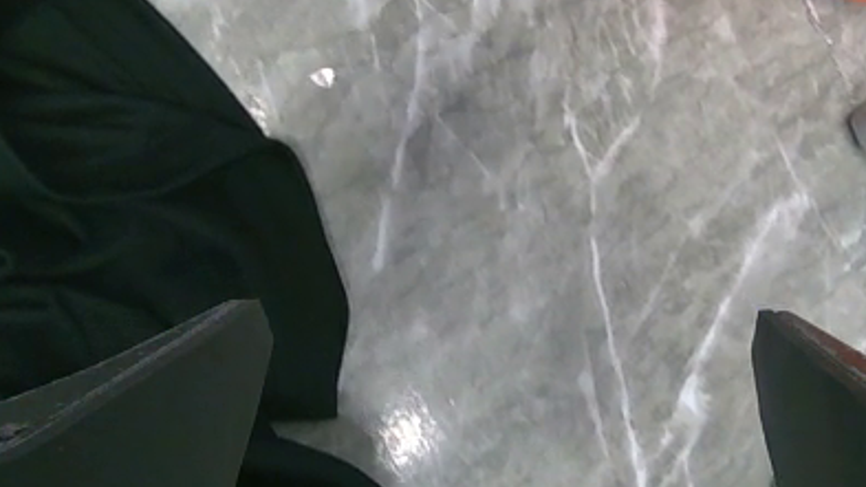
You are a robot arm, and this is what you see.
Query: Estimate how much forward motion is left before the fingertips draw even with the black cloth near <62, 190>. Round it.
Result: Moving straight along its axis, the tool tip reaches the level of the black cloth near <62, 190> after 0.07 m.
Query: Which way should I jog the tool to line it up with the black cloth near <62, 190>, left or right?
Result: From the hand's current position, the black cloth near <62, 190> is to the left.
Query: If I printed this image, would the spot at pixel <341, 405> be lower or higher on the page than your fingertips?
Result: In the image, the spot at pixel <341, 405> appears lower than the fingertips.
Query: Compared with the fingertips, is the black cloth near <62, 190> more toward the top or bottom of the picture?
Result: The black cloth near <62, 190> is nearer the top of the picture than the fingertips.
